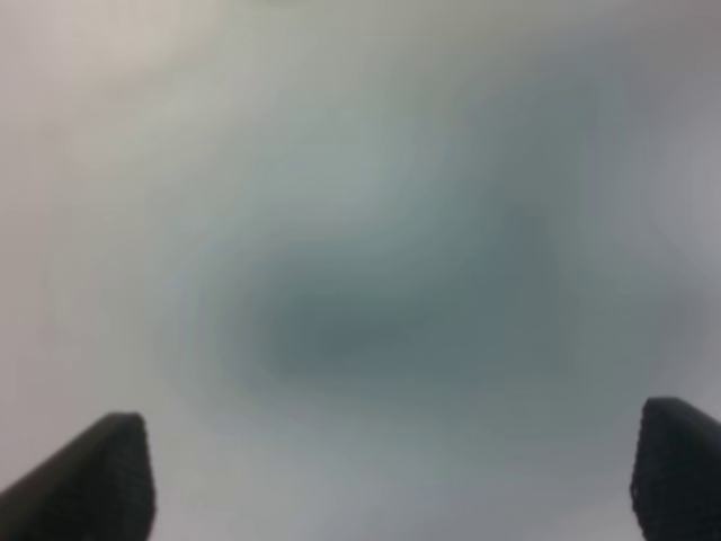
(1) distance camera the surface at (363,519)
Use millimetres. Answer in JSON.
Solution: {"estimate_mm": 224}
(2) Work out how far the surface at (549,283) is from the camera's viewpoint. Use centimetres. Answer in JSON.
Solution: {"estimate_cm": 20.6}
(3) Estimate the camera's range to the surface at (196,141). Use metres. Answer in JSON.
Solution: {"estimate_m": 0.184}
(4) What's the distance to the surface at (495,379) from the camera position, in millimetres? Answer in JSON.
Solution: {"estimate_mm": 214}
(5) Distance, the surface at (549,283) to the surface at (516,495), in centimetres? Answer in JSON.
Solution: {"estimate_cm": 7.3}
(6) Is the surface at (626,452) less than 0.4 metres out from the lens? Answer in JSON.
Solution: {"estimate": true}
